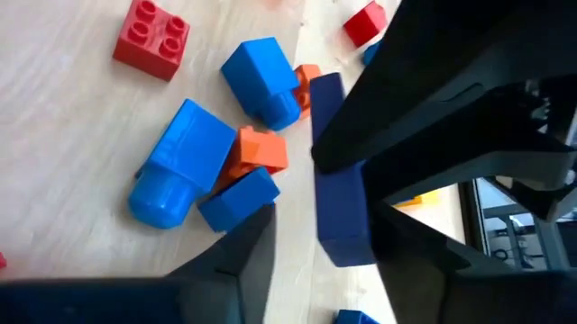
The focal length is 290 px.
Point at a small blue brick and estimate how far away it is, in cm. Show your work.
Position in the image: (253, 193)
Edges: (207, 221), (272, 180)
Size in pixels = √((272 - 207)² + (221 - 180)²) = 77 px
Actual size ≈ 4.2 cm
Distance from the camera = focal length · actual size / size in pixels = 290 · 4.2 / 77 = 15.8 cm
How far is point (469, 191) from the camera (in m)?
0.395
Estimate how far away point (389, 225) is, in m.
0.084
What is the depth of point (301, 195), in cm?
21.6
